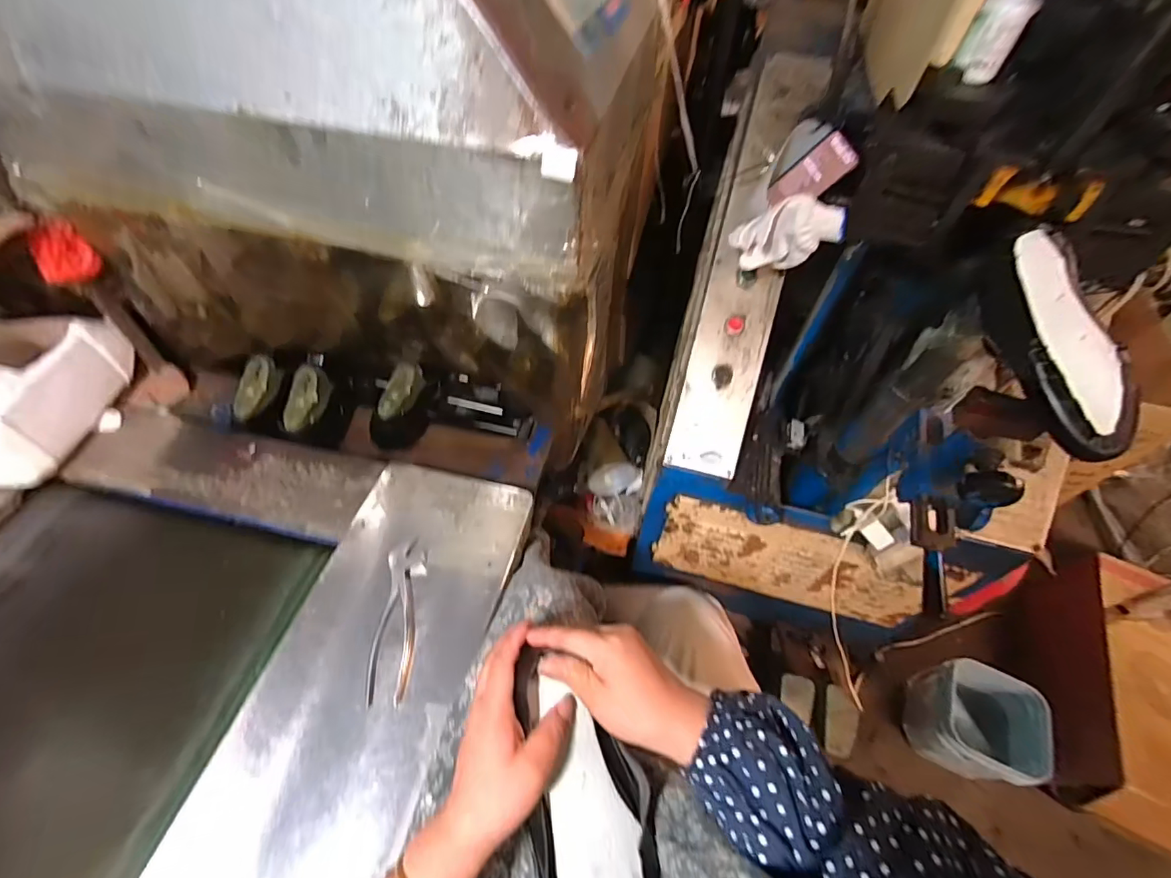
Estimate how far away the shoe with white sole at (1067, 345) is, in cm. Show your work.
Edge pixels: (1002, 241), (1111, 460)
True size ≈ 25.3 cm
Size in pixels = √((1111 - 1002)² + (460 - 241)²) = 245 px
Focal length ≈ 510 px
Distance = focal length · true size / size in pixels = 510 · 25.3 / 245 = 52.7 cm
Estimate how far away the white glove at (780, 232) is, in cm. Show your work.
Edge pixels: (738, 266), (844, 207)
True size ≈ 17.6 cm
Size in pixels = √((844 - 738)² + (266 - 207)²) = 121 px
Distance = focal length · true size / size in pixels = 510 · 17.6 / 121 = 74.2 cm
